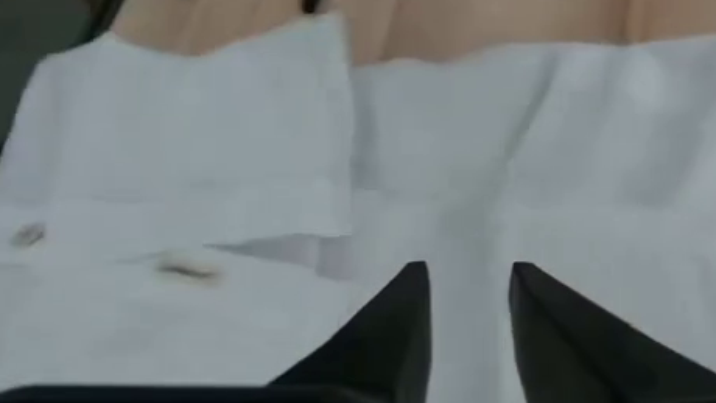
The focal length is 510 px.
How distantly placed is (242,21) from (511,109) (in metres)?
0.19

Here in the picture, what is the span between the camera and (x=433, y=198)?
262 mm

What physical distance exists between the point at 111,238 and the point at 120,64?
0.13 m

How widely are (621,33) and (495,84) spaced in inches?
3.14

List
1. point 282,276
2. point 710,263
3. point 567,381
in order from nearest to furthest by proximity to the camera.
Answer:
point 567,381, point 710,263, point 282,276

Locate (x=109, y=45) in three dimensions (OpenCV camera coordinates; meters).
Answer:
(-0.166, -0.105, 0.358)

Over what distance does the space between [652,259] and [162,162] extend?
274 millimetres

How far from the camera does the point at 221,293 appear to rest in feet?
0.89

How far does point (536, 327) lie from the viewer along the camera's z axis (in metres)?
0.09

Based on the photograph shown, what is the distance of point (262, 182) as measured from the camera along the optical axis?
29.3cm

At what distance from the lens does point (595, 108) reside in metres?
0.26

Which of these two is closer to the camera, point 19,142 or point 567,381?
point 567,381

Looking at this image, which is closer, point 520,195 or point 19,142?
point 520,195

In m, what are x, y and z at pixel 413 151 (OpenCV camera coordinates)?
(0.031, -0.027, 0.276)

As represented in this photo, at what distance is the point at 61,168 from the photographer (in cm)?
32.5

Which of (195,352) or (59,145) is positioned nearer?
(195,352)

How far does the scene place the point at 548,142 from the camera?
25.8 cm

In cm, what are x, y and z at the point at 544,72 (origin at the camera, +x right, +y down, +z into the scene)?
(10.6, -7.3, 27.6)

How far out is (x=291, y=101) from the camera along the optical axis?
0.31 m

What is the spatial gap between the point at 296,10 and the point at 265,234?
157 millimetres

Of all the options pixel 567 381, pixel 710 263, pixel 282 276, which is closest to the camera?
pixel 567 381

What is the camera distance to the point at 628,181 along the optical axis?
0.774ft

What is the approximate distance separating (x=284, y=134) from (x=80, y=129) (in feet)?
0.44
